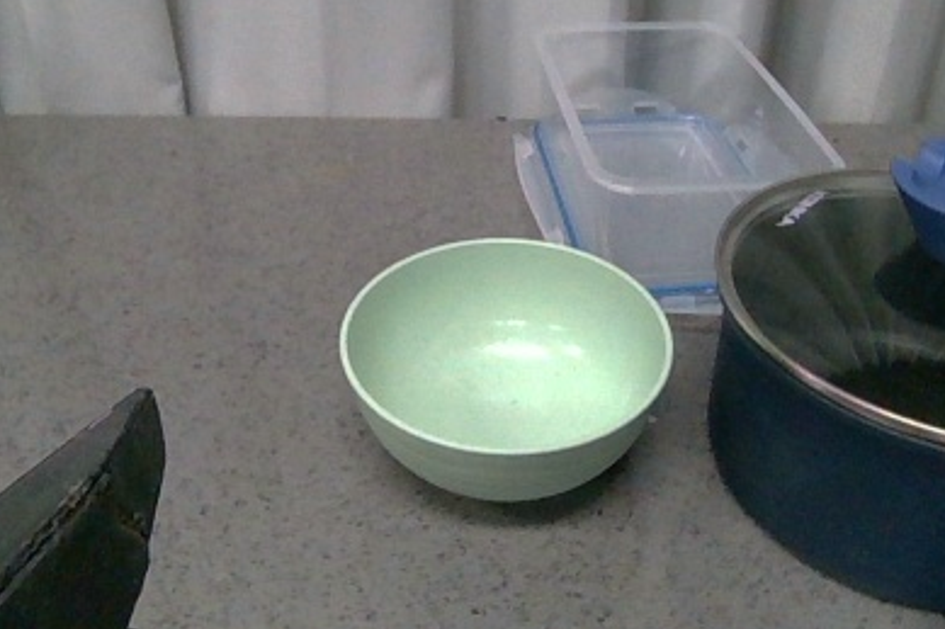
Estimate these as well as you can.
Input: Would the green bowl near (511, 363) remain out ahead of the end effector after it moves 220 millimetres forward?
Output: yes
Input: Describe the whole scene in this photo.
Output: An empty, light green bowl sits on a speckled grey surface, with a clear plastic container and its blue-edged lid behind it. A dark blue pot with a glass lid stands on the right, partly out of view. Pale curtains hang in the background, and a dark gripper finger pokes in at the lower left.
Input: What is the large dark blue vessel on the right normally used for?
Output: It is a pot, normally used for cooking food such as soups or stews.
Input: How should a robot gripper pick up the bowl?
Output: Pinch its rim gently, with one finger inside the wall and one outside, and lift it straight up.
